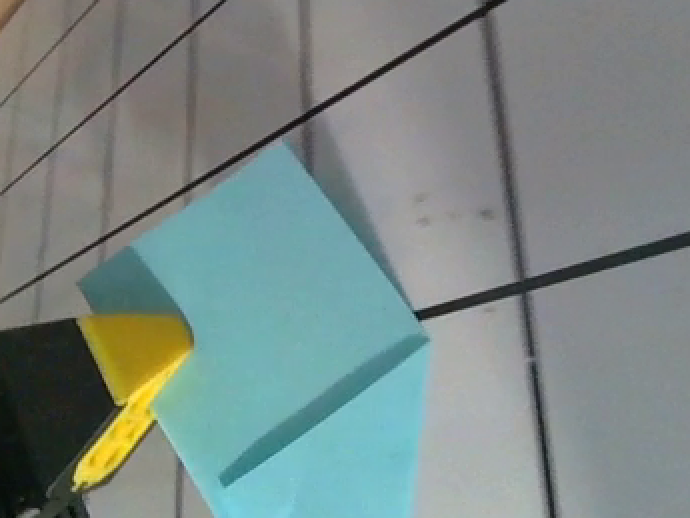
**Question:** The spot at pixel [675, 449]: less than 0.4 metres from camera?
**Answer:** Yes

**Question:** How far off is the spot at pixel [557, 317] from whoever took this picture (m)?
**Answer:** About 0.230 metres

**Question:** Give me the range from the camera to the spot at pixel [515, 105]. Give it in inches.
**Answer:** About 10.0 inches

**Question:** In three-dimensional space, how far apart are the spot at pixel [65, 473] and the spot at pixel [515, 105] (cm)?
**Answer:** About 19.0 centimetres

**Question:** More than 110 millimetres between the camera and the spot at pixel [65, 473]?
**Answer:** Yes

